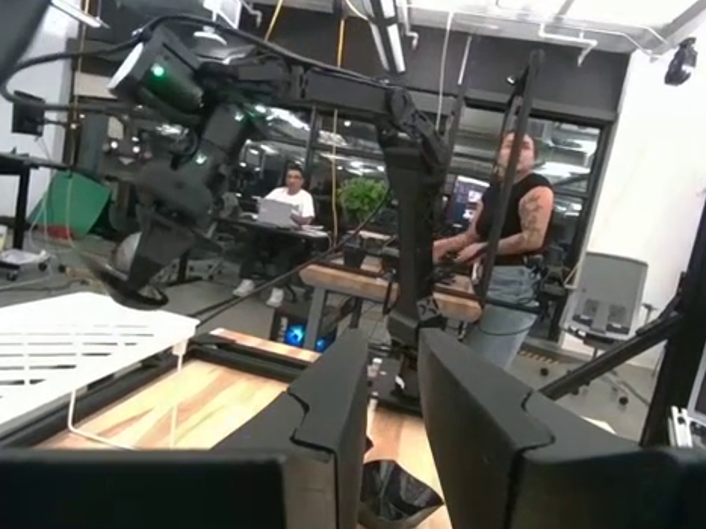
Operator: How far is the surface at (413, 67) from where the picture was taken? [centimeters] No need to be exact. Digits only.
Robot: 421
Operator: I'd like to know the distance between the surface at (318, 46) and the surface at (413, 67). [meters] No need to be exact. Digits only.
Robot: 0.88
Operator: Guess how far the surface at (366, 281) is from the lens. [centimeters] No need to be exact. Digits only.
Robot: 204
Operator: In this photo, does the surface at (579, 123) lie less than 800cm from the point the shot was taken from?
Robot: Yep
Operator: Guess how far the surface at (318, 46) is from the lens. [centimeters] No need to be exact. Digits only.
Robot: 436
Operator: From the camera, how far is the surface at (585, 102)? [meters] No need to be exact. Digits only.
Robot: 3.95
